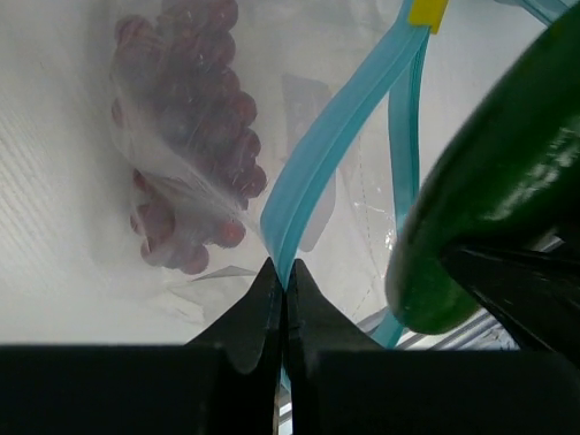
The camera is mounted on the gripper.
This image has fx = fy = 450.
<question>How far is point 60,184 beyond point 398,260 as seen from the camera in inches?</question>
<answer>About 3.7 inches further away.</answer>
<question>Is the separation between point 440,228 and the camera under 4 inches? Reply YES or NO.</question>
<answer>NO.</answer>
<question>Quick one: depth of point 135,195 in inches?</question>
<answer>Around 11.2 inches.</answer>
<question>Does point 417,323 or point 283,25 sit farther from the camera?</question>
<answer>Point 283,25, it's more distant.</answer>
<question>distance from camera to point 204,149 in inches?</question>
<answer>It's about 10.9 inches away.</answer>
